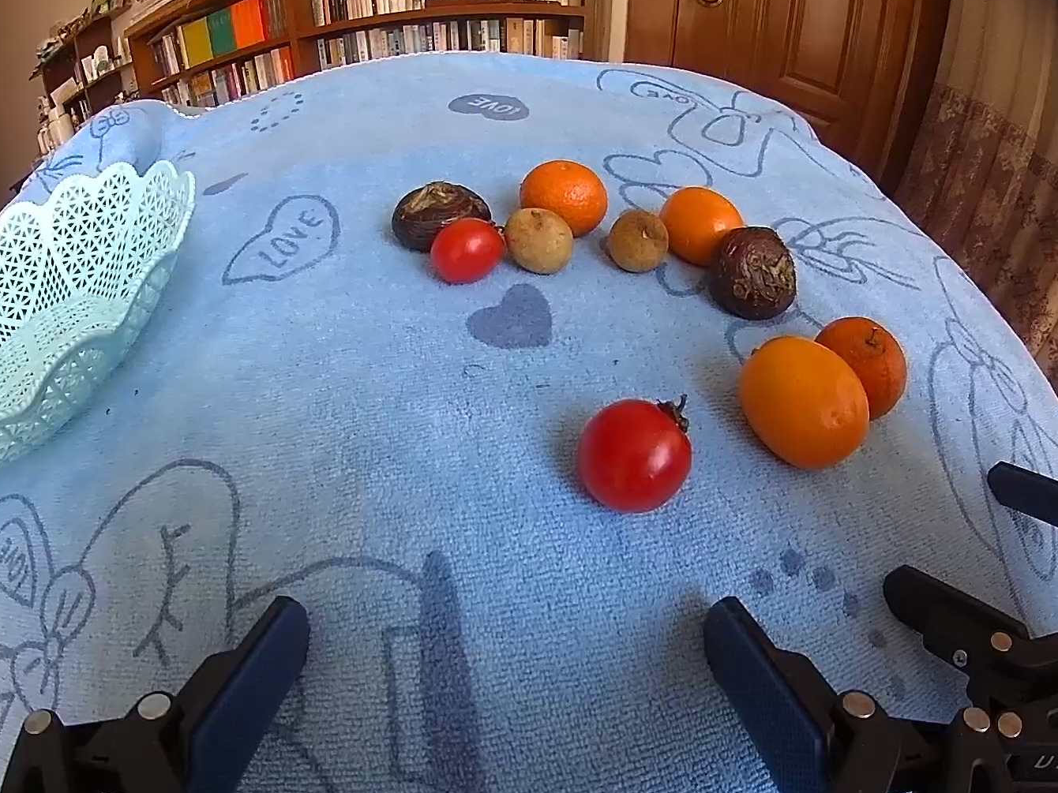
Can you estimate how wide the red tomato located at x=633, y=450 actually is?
around 2.9 cm
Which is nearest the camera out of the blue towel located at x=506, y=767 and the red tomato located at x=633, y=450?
the blue towel
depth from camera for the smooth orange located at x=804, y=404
around 11.7 cm
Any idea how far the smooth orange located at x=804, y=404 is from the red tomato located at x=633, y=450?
around 5.6 cm
